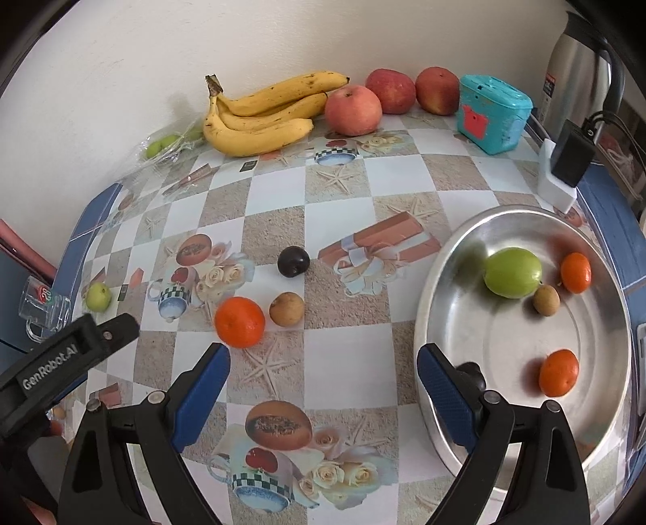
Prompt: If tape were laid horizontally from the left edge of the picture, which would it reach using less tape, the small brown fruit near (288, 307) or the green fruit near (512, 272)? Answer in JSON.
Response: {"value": "the small brown fruit"}

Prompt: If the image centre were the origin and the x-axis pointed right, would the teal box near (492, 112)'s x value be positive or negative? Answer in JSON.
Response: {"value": "positive"}

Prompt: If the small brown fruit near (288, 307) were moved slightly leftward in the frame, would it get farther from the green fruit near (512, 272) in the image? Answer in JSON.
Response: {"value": "yes"}

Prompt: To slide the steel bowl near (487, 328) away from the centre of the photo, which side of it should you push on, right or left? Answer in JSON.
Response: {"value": "left"}

